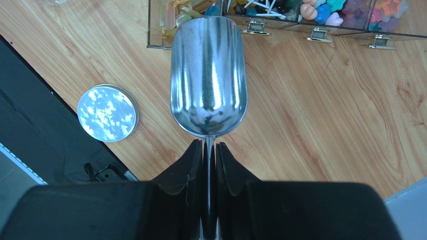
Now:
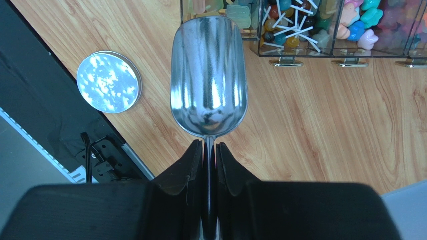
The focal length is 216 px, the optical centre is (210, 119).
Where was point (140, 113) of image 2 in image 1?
[139, 139]
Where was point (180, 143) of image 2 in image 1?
hidden
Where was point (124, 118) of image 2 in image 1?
[124, 146]
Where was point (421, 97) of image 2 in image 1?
[406, 92]
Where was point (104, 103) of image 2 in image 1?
[105, 133]
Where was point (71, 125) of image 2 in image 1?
[74, 158]
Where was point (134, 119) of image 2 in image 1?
[134, 145]
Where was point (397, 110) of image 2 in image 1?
[386, 107]
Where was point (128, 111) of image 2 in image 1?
[128, 138]
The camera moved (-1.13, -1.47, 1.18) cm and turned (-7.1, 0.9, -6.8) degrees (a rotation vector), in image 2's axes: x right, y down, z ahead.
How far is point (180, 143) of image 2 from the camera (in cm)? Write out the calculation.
Match in image 1: hidden, so can't triangulate
Depth ≈ 34.7 cm
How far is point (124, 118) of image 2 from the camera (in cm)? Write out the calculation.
Match in image 1: (124, 146)
Lens distortion: small
Corrected for the turn = (124, 146) rotated by (7.1, -0.9, 6.8) degrees = (119, 109)
Parallax in y = 109 - 118 = -9 px, too small to triangulate
Depth ≈ 32.8 cm
